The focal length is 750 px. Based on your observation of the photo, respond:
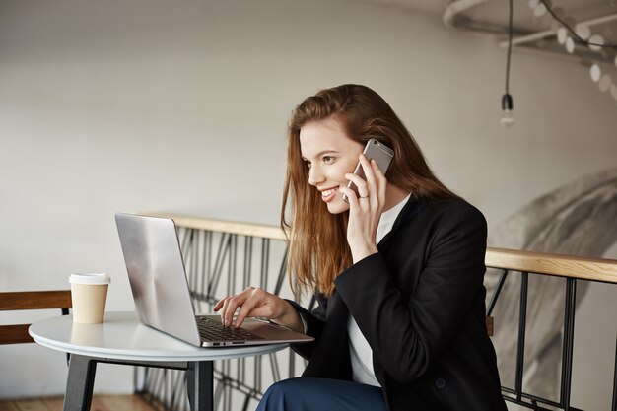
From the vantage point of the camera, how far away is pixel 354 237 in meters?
1.36

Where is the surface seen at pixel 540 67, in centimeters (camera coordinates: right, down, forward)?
(180, -107, 579)

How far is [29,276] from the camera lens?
383 cm

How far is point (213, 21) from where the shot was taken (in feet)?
14.1

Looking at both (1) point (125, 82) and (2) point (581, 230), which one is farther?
(2) point (581, 230)

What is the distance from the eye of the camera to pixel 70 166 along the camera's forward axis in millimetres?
3912

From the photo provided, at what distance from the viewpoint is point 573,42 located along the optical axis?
523cm

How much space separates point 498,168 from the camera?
216 inches

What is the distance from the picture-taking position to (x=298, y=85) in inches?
180

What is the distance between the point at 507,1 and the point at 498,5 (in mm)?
74

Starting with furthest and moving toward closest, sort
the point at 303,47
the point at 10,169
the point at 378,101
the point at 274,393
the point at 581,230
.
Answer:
the point at 581,230, the point at 303,47, the point at 10,169, the point at 378,101, the point at 274,393

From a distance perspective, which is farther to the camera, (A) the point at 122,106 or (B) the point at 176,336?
(A) the point at 122,106

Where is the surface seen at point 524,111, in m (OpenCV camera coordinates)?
(1.65, -0.71, 5.69)

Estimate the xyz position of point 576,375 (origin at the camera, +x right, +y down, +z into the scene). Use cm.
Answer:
(216, 137, 602)

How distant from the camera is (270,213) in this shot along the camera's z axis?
4492mm

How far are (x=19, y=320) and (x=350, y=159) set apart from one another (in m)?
2.84

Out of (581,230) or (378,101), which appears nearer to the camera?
(378,101)

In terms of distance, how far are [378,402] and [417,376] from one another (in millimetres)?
89

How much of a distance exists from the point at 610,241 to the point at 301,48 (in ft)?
11.1

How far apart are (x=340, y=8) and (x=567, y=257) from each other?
137 inches

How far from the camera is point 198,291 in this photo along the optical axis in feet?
13.7

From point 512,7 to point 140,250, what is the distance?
14.7 feet

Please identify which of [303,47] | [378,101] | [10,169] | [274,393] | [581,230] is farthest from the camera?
[581,230]
